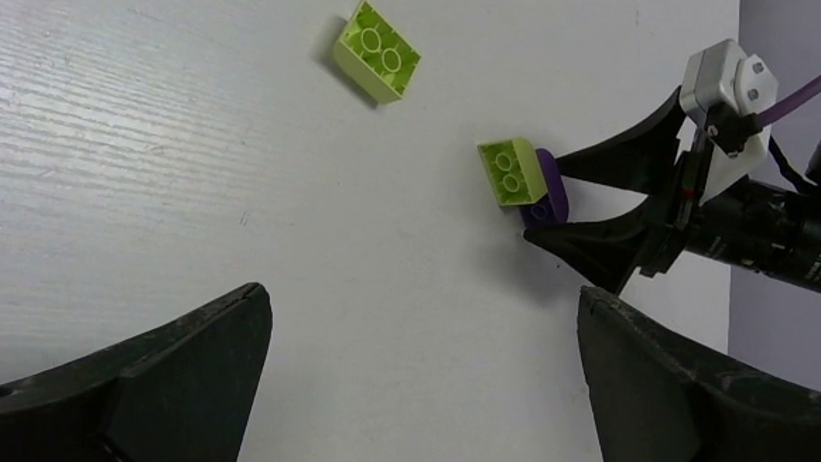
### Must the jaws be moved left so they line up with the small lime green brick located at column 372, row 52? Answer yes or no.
Yes.

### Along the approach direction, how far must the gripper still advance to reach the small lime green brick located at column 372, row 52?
0.186m.

